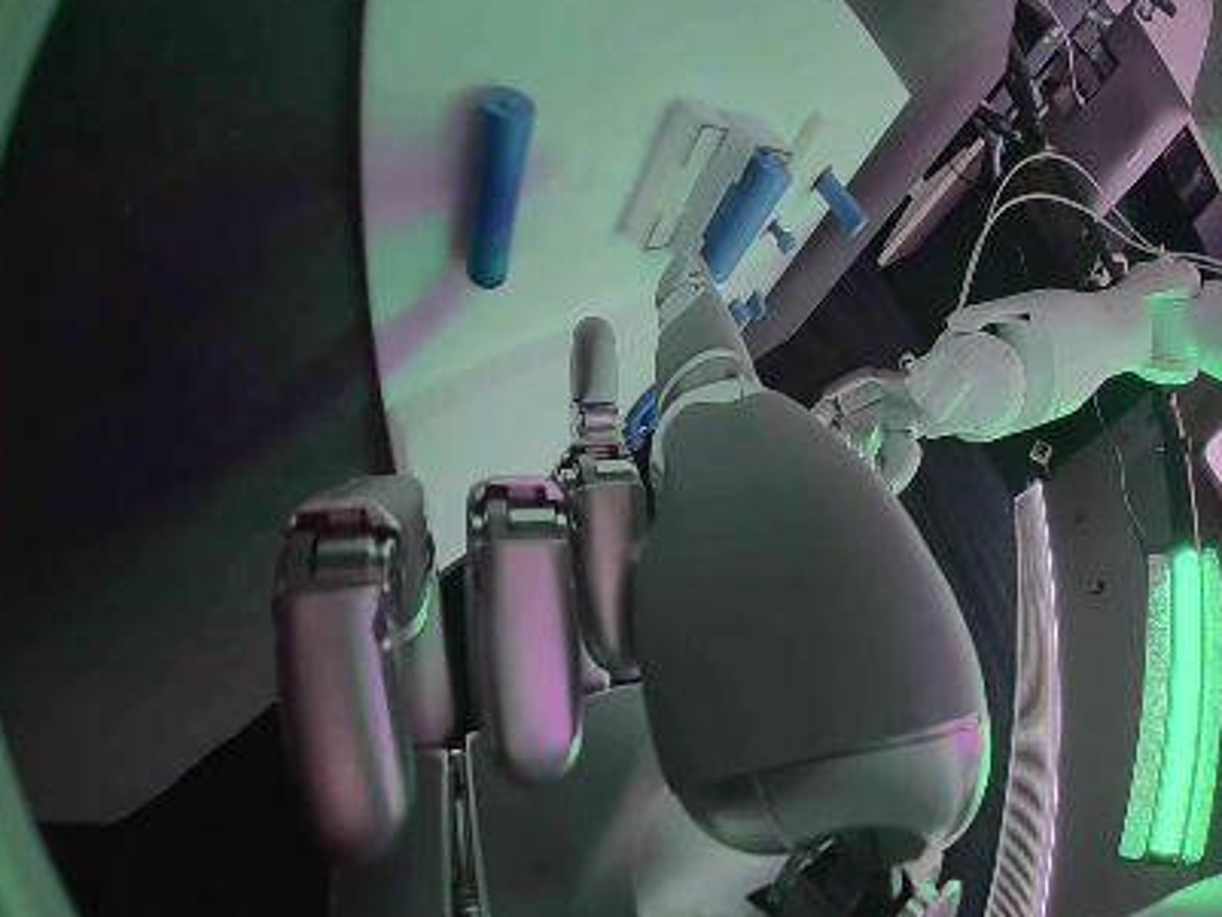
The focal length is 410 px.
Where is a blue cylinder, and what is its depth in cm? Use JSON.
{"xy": [504, 114], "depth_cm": 8.1}
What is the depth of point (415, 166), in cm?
8.5
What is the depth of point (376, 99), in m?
0.065
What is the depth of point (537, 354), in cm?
19.9
